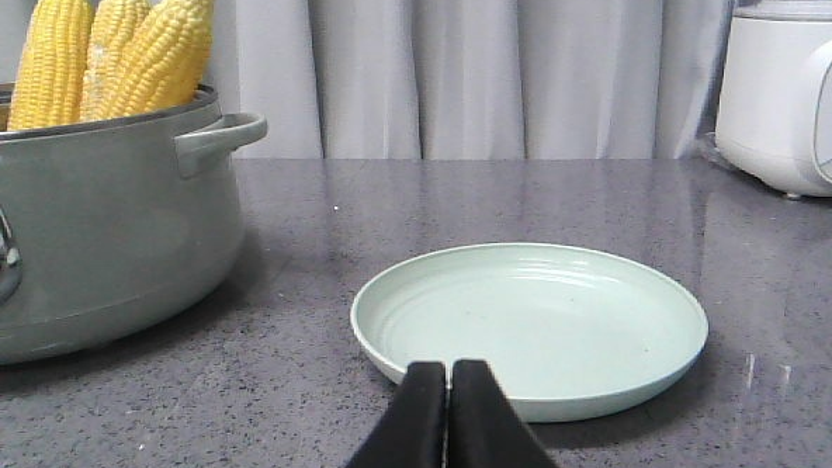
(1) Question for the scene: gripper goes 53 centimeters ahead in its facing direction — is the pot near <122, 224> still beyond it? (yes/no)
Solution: no
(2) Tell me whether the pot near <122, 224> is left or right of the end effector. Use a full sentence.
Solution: Relative to the gripper, the pot near <122, 224> is on the left.
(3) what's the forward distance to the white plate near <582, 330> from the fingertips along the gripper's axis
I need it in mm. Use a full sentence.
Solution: Ignoring sideways offset, the white plate near <582, 330> is ahead of the fingertips along the gripper's pointing direction by 261 millimeters.
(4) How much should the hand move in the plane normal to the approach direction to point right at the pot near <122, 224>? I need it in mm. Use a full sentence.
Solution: The alignment correction needed for the pot near <122, 224> in the gripper's own frame is 172 millimeters left and 58 millimeters down.
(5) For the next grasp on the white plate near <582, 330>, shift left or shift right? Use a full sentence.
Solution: To center on the white plate near <582, 330>, the arm must translate right.
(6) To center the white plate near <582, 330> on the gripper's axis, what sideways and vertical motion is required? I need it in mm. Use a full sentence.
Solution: The alignment correction needed for the white plate near <582, 330> in the end effector's frame is 82 millimeters right and 127 millimeters down.
